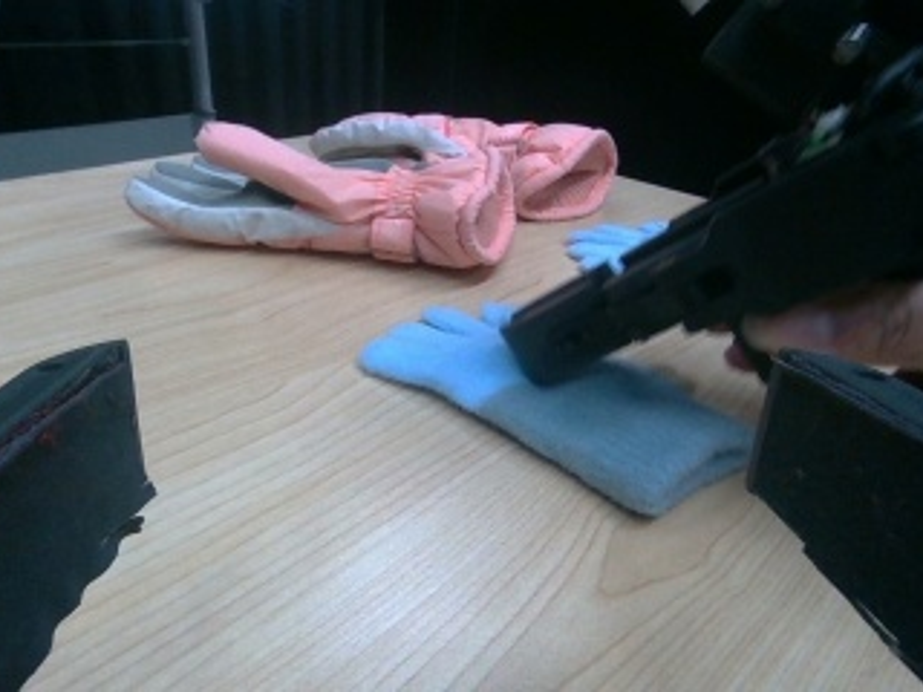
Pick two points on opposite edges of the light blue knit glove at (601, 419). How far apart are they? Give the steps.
Actual size ≈ 12.5 cm
Edge pixels: (416, 323), (715, 479)
Size in pixels = sqrt((715 - 416)^2 + (479 - 323)^2) = 337 px
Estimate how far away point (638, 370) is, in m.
0.231
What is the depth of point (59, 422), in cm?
7.1
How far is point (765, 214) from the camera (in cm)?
15.1
